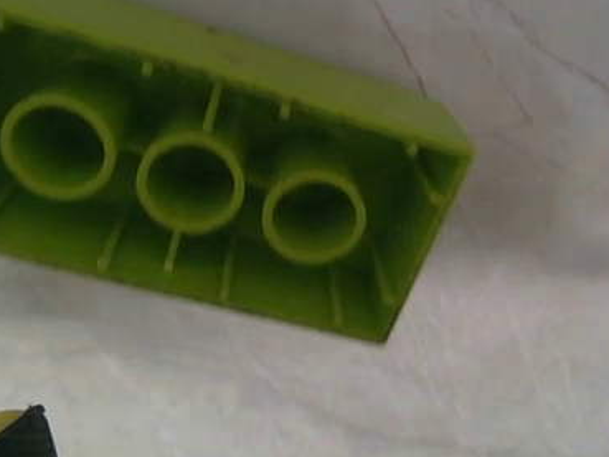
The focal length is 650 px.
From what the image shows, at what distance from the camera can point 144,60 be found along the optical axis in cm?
7.2

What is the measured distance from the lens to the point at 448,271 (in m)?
0.113

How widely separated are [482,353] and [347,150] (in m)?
0.053

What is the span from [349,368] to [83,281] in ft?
0.165

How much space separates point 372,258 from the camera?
98 millimetres

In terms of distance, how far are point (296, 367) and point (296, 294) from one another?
0.117 feet

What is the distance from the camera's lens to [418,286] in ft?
0.377

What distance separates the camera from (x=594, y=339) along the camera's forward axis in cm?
12.2

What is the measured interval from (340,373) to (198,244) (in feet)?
0.152

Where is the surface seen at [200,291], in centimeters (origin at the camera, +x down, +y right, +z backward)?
(0.8, -1.4, -8.8)

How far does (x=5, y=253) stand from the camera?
8.2cm

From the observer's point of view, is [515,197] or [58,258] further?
[515,197]

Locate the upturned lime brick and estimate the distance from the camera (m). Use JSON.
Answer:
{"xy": [187, 170], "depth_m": 0.090}

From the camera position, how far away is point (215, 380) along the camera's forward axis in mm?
123

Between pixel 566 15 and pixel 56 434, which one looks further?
pixel 56 434

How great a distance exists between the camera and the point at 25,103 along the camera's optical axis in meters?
0.075

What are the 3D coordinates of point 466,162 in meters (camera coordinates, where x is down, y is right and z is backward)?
(-0.008, 0.020, -0.078)
